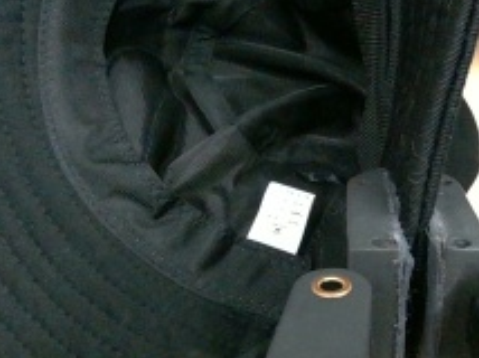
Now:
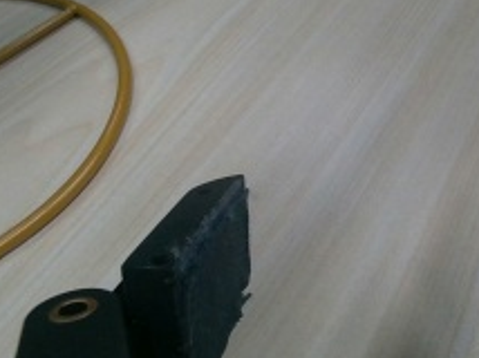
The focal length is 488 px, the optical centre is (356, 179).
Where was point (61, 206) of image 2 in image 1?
out of view
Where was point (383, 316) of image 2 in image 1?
out of view
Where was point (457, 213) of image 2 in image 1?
out of view
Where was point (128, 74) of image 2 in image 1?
out of view
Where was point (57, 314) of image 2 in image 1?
on the gripper
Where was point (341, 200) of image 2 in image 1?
out of view
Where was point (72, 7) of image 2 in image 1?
out of view
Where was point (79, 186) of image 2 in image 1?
out of view
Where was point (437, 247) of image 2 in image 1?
out of view
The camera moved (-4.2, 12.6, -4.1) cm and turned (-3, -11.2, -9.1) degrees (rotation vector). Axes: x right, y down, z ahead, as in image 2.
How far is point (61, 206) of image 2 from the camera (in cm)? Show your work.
Match in image 1: out of view, so can't triangulate
Depth: about 16.2 cm
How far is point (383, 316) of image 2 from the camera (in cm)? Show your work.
Match in image 1: out of view, so can't triangulate
Depth: about 14.8 cm
